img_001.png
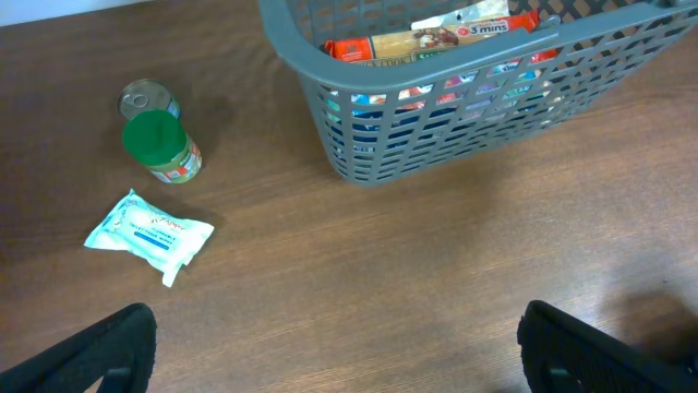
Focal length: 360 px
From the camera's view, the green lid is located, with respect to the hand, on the left.
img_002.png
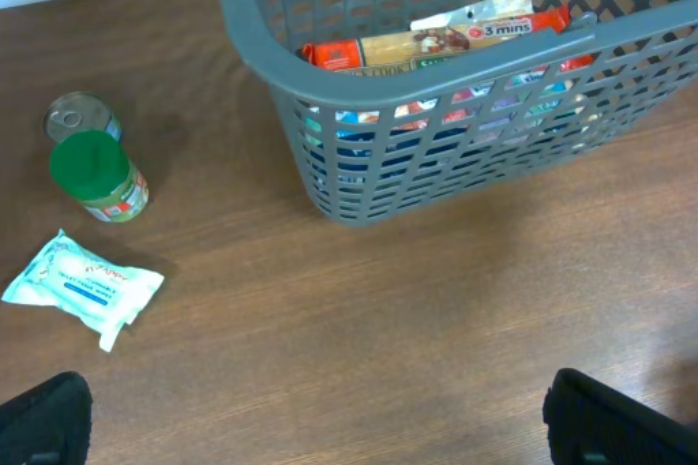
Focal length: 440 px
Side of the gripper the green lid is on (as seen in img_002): left
